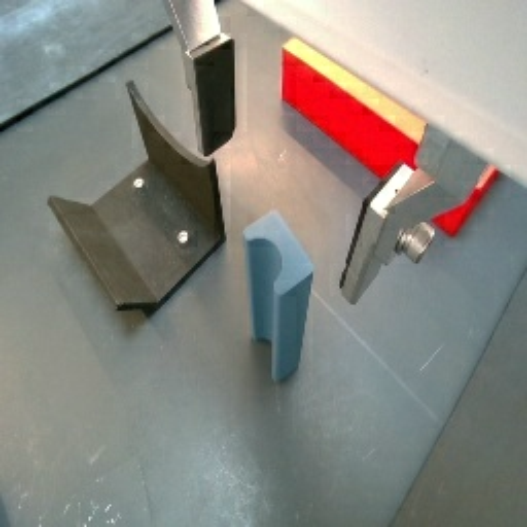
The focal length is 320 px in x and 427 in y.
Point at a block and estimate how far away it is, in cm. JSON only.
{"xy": [272, 235], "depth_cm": 18.0}
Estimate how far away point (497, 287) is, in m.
0.275
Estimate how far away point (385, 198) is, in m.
0.102
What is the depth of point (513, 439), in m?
0.189
